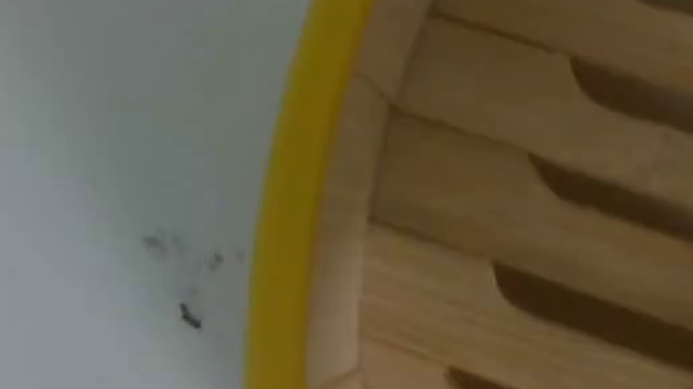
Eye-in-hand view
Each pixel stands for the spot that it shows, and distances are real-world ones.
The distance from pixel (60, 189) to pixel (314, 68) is 8 cm.
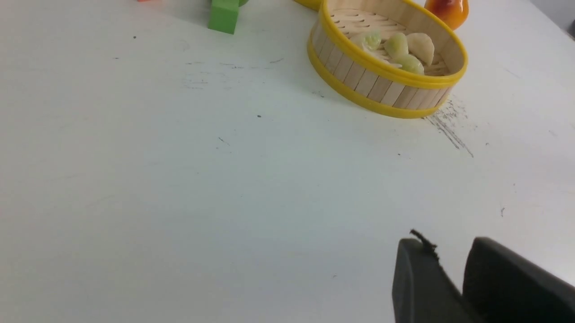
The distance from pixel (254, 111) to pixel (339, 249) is 19 cm.
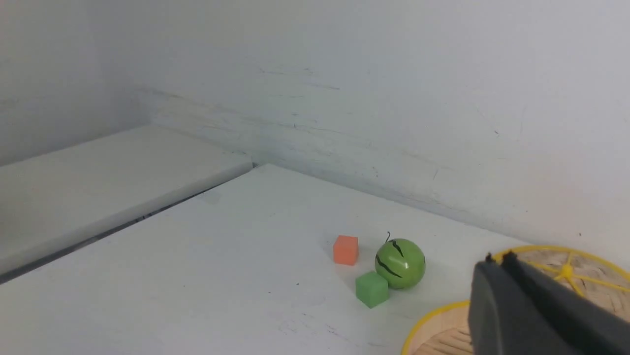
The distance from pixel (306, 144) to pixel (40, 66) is 98 cm.
